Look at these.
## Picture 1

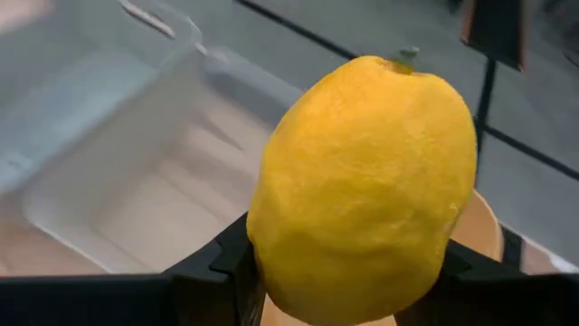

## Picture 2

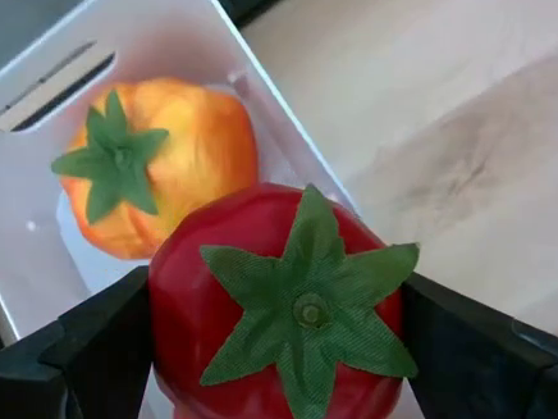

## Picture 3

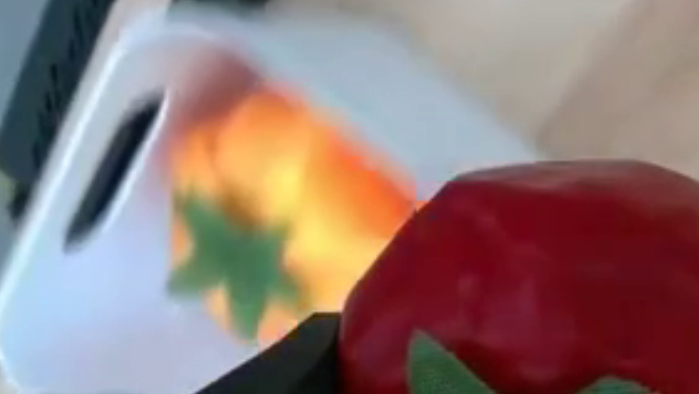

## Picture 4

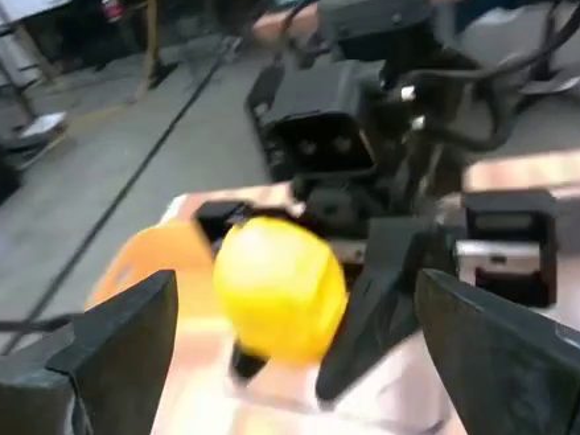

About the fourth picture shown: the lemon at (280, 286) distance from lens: 15.6 cm
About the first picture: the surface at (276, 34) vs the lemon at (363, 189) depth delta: 167.9 cm
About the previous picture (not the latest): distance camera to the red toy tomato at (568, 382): 8.1 cm
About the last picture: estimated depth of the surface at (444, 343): 9.5 cm
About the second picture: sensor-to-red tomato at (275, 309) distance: 7.9 cm
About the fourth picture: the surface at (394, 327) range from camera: 17.9 cm
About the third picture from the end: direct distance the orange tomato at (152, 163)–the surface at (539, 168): 16.4 cm
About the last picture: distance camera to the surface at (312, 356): 16.5 cm
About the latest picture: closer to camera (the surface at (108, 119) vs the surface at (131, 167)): the surface at (131, 167)
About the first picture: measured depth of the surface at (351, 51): 180.3 cm
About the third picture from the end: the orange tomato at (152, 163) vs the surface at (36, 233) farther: the surface at (36, 233)
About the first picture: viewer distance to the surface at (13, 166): 23.6 cm
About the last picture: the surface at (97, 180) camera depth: 293.1 cm
